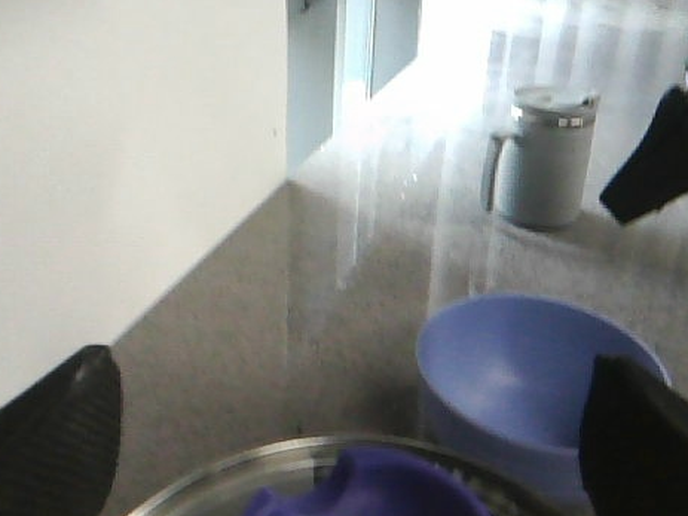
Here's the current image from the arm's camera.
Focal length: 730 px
The distance between the lens and pixel (115,411) is 0.10 m.
The camera is separated from pixel (283,345) by 0.55 m.
Pixel (100,125) appears at a camera distance of 0.47 m.
The camera is separated from pixel (91,237) by 0.49 m.
The distance between the camera and pixel (543,137) comes out to 0.70 m.
The nearer to the camera, of pixel (60,277) and pixel (486,61), is pixel (60,277).
The Euclidean distance from pixel (91,237) to pixel (543,137) measures 0.43 m.
